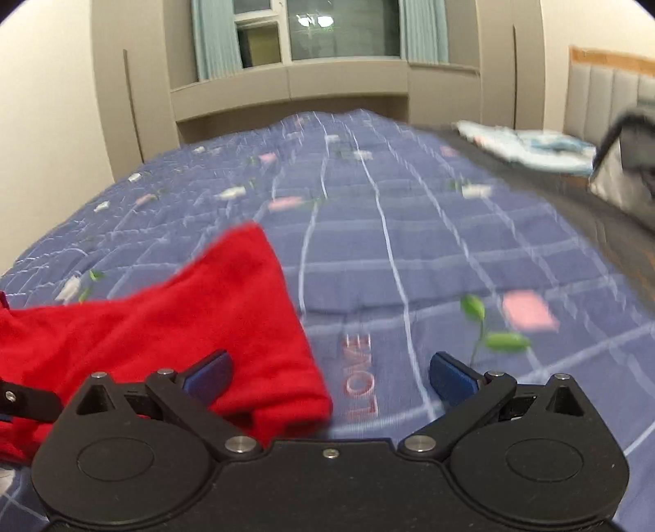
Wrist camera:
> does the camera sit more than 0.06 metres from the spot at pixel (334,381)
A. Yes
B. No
A
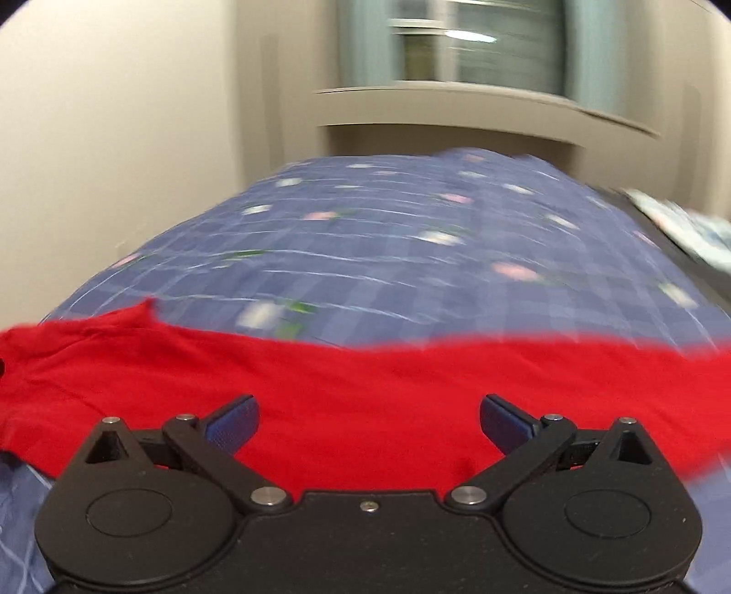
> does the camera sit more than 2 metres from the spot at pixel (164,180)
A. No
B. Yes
A
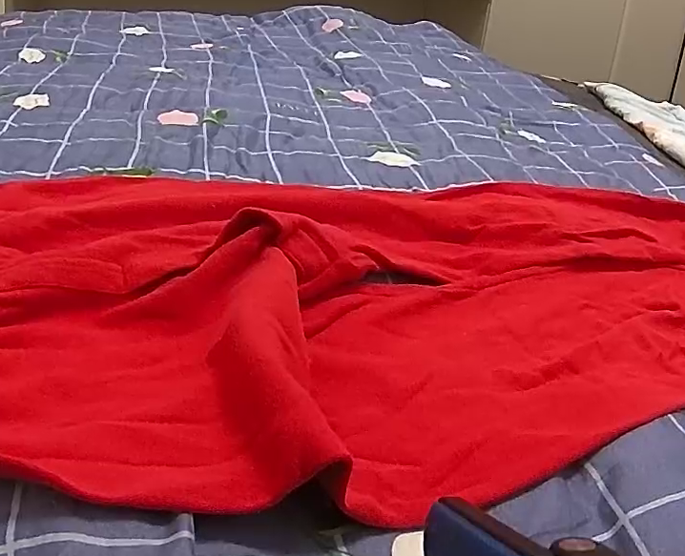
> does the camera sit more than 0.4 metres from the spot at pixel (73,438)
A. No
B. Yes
A
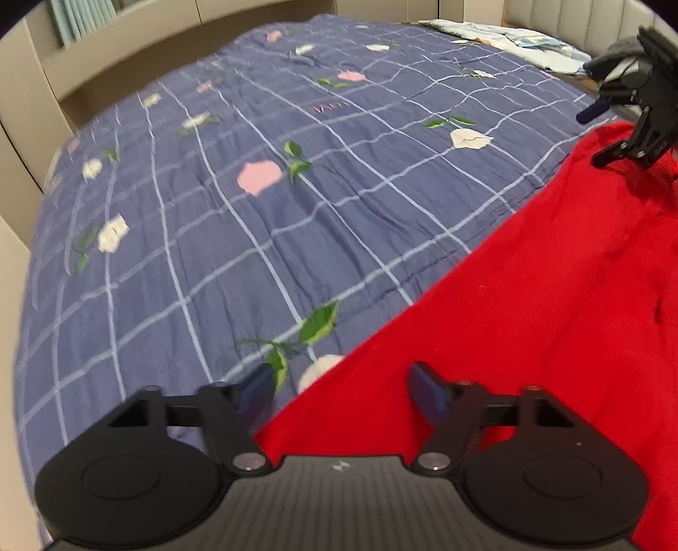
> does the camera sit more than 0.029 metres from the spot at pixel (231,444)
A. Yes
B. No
A
